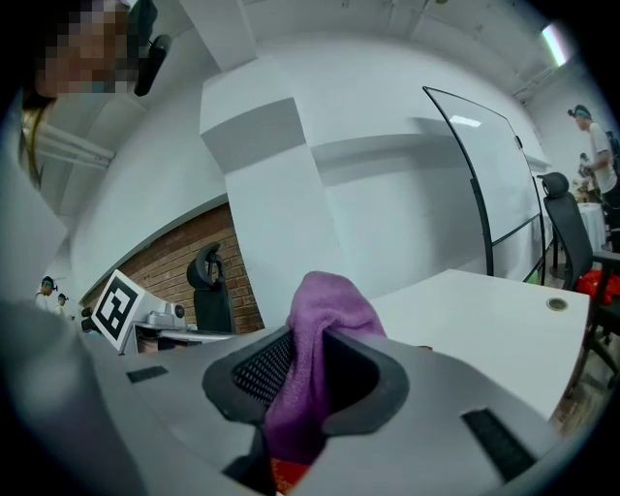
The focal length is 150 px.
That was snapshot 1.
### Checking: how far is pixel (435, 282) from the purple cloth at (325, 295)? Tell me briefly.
The real-world distance between pixel (435, 282) and the purple cloth at (325, 295) is approximately 63.5 centimeters.

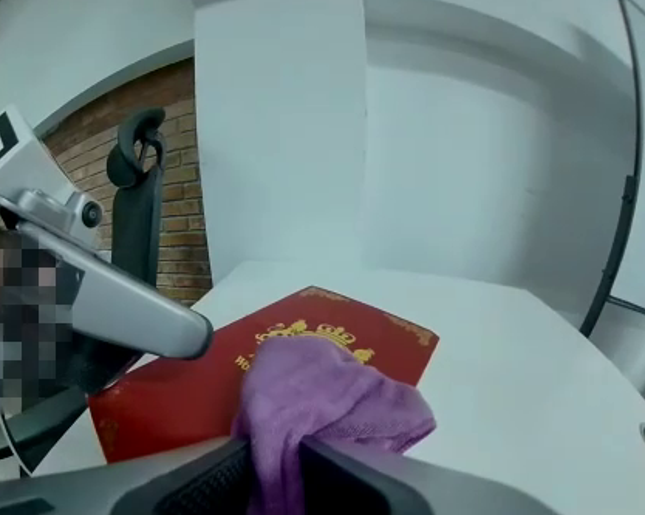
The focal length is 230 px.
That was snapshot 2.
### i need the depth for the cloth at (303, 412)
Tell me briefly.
Looking through the camera, the cloth at (303, 412) is about 9.1 centimeters away.

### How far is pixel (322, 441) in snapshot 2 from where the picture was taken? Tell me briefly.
From where the picture was taken, pixel (322, 441) in snapshot 2 is about 8.0 centimeters away.

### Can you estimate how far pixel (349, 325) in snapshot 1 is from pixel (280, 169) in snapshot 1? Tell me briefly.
Measured in 3D, the distance from pixel (280, 169) in snapshot 1 to pixel (349, 325) in snapshot 1 is 62.6 centimeters.

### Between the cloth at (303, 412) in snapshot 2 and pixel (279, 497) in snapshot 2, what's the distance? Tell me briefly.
The distance from the cloth at (303, 412) in snapshot 2 to pixel (279, 497) in snapshot 2 is 4.1 centimeters.

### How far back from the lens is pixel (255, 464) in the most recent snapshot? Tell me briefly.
Looking through the camera, pixel (255, 464) in the most recent snapshot is about 7.1 centimeters away.

